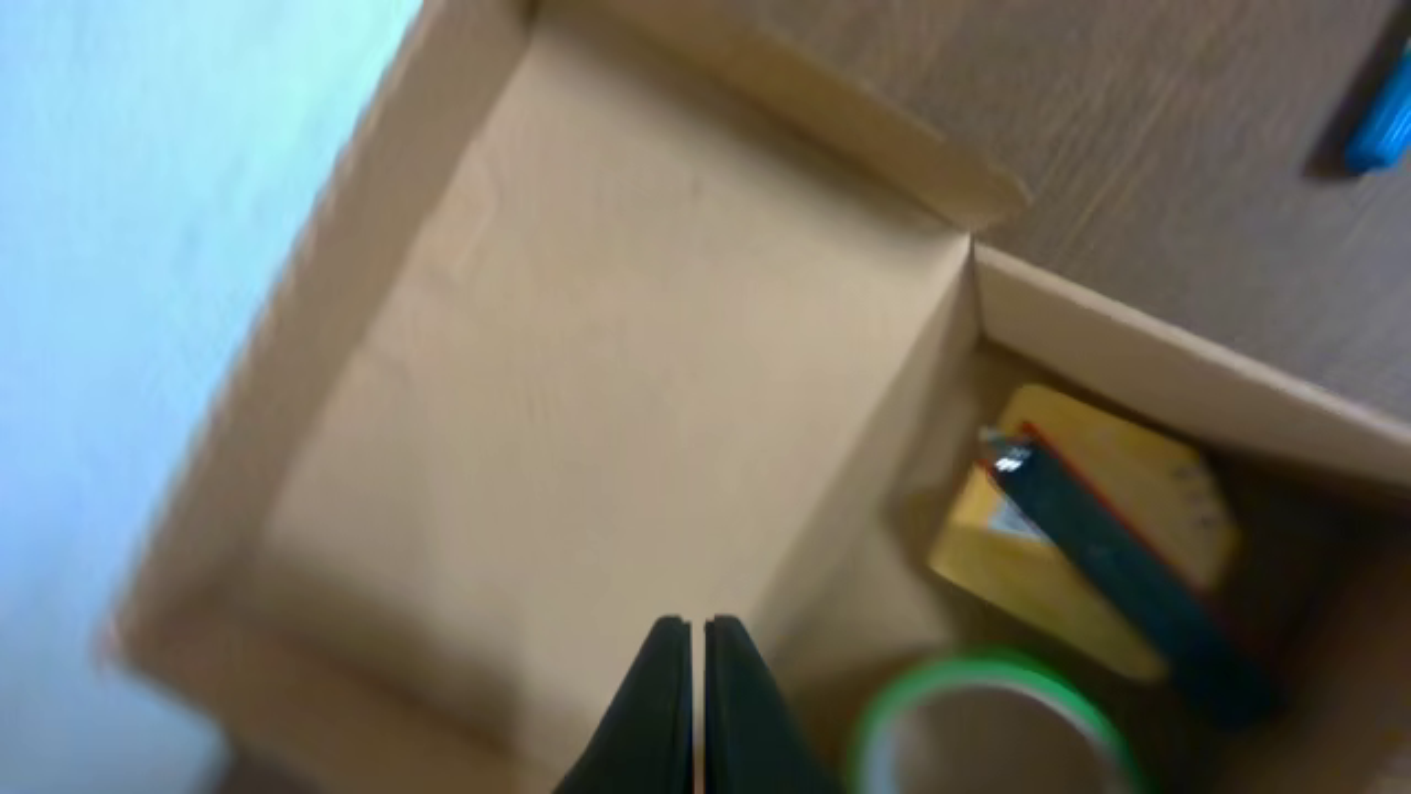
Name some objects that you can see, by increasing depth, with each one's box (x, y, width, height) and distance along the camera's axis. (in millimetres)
- cardboard box: [117, 0, 1294, 794], 191 mm
- yellow box: [930, 384, 309, 298], 241 mm
- green tape roll: [849, 653, 304, 141], 263 mm

